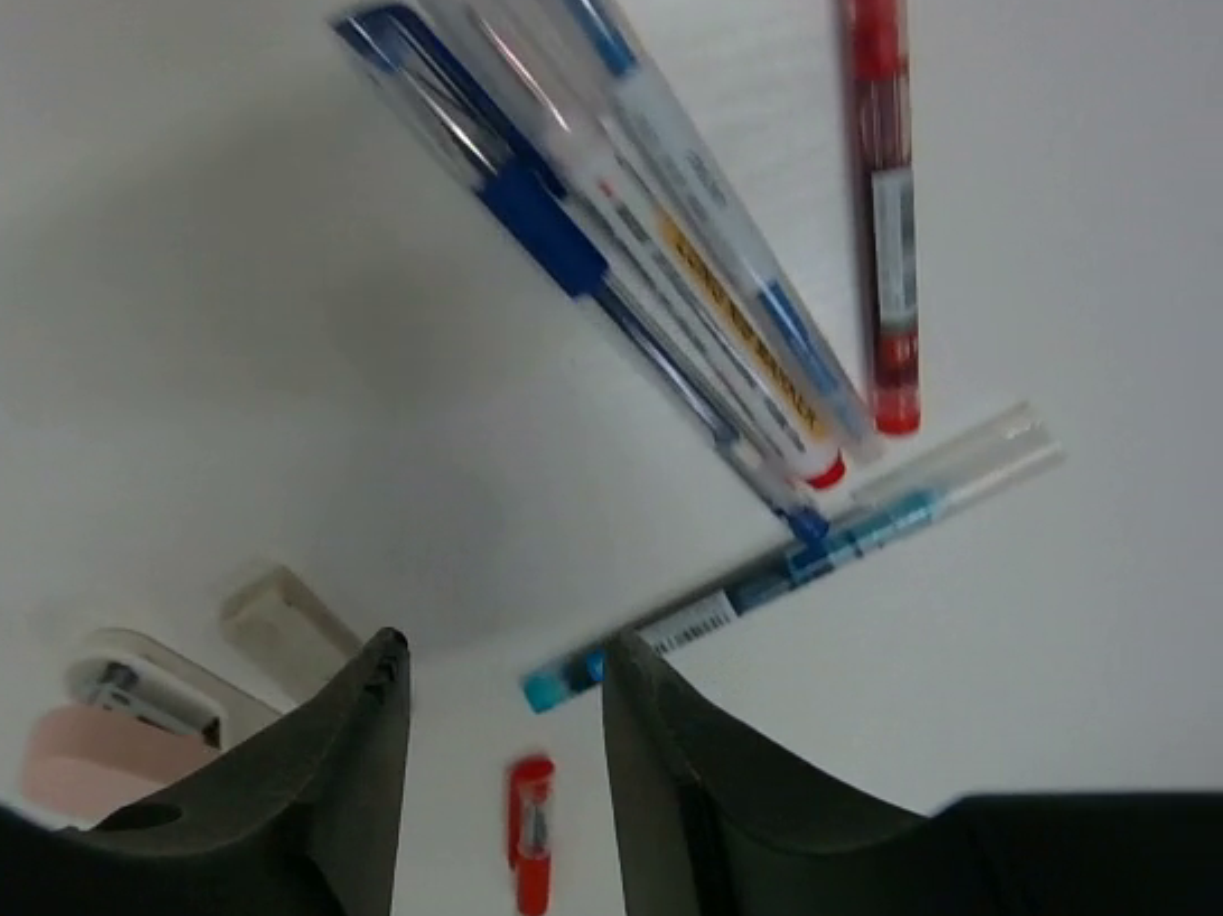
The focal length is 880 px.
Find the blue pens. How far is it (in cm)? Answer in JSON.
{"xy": [540, 222], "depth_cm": 16.7}
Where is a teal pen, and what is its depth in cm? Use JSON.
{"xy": [787, 556], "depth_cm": 21.4}
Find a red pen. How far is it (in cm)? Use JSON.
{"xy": [879, 191], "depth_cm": 16.6}
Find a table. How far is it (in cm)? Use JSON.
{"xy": [126, 298], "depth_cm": 17.8}
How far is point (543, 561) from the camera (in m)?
0.216
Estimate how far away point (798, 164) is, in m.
0.167
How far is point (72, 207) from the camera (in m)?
0.169
